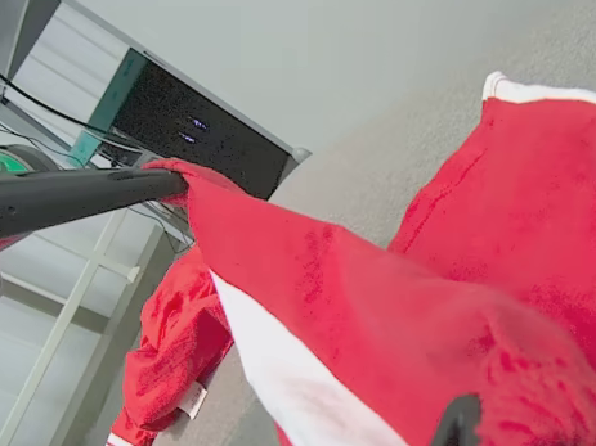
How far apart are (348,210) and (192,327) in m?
0.156

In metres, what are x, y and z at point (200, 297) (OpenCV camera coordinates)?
(-0.075, 0.061, 0.543)

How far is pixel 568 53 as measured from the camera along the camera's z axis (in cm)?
34.5

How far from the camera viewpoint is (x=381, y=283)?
0.191m

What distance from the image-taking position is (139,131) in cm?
156.0

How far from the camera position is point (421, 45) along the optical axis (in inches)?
32.45

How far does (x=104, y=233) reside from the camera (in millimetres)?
2421

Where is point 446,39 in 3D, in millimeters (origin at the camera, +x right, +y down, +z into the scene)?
(180, -228, 791)

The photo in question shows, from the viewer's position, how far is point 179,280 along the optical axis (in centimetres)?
63.0

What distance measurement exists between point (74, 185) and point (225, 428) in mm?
186

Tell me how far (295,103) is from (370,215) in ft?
2.138

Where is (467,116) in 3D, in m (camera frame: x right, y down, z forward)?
(0.105, -0.068, 0.397)

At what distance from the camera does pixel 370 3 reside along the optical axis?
80.6 centimetres

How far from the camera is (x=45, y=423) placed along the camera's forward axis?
7.408ft

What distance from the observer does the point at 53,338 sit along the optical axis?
7.826ft

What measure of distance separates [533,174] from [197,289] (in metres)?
0.359
